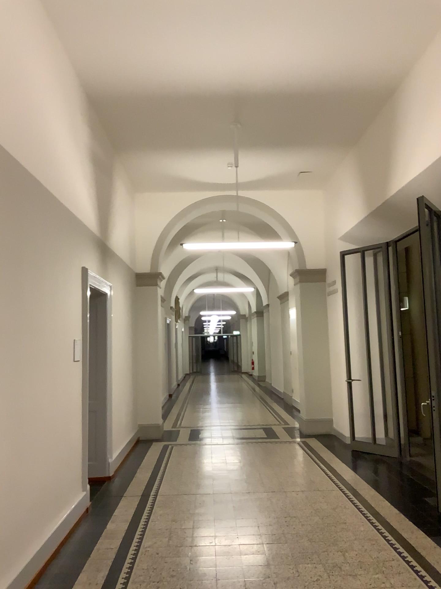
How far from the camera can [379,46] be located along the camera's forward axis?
4.85 meters

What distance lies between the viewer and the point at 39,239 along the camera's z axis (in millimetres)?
3838

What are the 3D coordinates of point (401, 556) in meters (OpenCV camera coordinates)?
(1.38, 2.03, 3.70)

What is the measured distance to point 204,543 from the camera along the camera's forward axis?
4.02 m

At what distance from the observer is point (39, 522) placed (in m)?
3.66

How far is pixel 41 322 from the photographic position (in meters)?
3.82

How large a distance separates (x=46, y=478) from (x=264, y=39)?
14.4 ft

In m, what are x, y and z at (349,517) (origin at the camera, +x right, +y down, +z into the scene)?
(1.19, 2.11, 4.49)

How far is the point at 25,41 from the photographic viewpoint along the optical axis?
144 inches

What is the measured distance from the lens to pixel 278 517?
4.52 metres

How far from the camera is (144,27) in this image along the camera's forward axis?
443cm

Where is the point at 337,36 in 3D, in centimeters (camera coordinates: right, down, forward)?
(113, -240, 466)

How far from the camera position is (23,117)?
3512 mm

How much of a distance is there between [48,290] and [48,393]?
33.0 inches
